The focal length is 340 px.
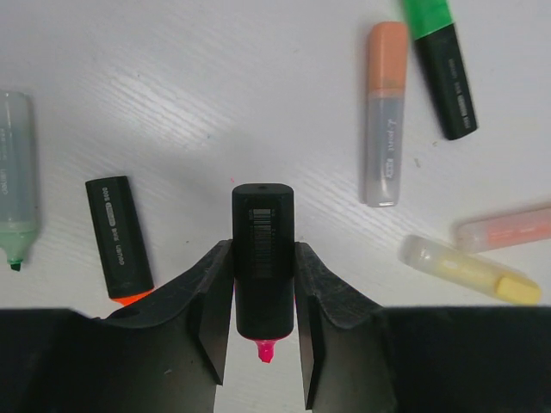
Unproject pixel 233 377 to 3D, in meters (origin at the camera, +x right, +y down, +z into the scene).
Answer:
(-0.032, 0.121, 0.244)

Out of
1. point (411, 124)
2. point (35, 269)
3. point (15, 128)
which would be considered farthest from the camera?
point (411, 124)

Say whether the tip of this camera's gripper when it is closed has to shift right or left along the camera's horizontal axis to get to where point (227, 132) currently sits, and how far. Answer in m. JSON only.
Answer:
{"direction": "left", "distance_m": 0.026}

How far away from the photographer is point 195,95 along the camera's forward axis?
20.7 centimetres

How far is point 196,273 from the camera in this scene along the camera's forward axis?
0.104m

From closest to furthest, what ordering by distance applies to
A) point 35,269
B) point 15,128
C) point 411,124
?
point 15,128, point 35,269, point 411,124

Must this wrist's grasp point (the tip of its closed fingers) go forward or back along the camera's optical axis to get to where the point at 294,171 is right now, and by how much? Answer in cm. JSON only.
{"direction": "forward", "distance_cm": 7.7}

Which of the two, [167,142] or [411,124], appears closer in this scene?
[167,142]

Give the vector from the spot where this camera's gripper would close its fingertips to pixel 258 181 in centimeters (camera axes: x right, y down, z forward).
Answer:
(-0.7, -3.6, 7.4)

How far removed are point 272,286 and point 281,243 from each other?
0.063ft

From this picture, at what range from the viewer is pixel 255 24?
0.677 feet

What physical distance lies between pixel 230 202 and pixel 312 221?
5.8 cm

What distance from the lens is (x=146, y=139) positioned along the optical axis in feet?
0.676

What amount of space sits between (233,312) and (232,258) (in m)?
0.114

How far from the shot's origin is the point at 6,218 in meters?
0.188

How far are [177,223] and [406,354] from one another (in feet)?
0.662

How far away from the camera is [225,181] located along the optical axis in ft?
0.718

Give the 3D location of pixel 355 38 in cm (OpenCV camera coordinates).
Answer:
(5.0, -11.3, 21.9)

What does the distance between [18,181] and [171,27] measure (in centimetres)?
12.5

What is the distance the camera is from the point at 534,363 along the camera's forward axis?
3.1cm

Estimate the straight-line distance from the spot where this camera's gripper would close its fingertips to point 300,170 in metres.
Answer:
0.091

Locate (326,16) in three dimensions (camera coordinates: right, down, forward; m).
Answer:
(0.031, -0.124, 0.213)

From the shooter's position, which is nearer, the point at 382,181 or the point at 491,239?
the point at 382,181

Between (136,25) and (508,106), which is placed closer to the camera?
(136,25)

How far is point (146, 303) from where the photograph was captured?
0.081 meters

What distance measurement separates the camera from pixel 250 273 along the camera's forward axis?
0.137 metres

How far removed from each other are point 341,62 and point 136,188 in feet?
0.508
